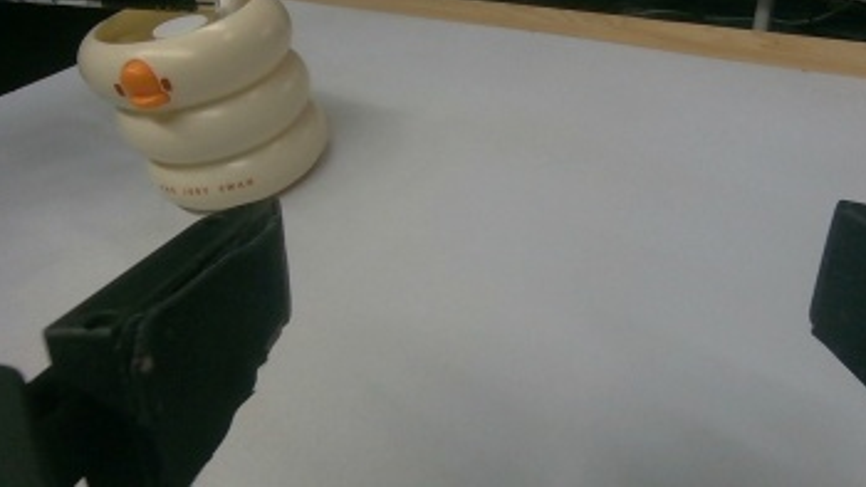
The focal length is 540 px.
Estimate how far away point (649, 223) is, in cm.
25.4
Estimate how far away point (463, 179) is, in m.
0.299
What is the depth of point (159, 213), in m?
0.307
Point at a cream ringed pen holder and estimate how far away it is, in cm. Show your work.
Location: (218, 114)
Endpoints: (122, 130), (303, 64)
Apparent span = sqrt((303 - 122)**2 + (130 - 64)**2) = 193 px
Actual span ~ 9.4 cm
Depth = focal length * actual span / apparent span = 540 * 9.4 / 193 = 26.3 cm
